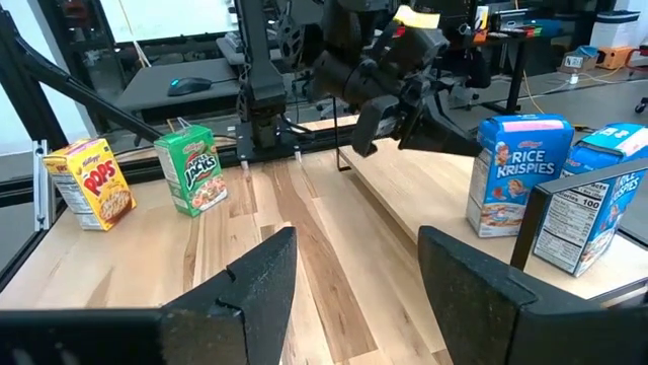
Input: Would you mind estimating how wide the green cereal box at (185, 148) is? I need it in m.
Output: Approx. 0.078 m.
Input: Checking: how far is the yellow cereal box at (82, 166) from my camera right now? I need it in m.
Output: Approx. 0.454 m.
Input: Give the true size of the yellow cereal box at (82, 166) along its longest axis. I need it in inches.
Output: Approx. 5.1 in.
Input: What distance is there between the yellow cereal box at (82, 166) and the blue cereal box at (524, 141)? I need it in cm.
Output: Approx. 54.8 cm.
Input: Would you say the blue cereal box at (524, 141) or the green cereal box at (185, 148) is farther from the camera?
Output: The green cereal box.
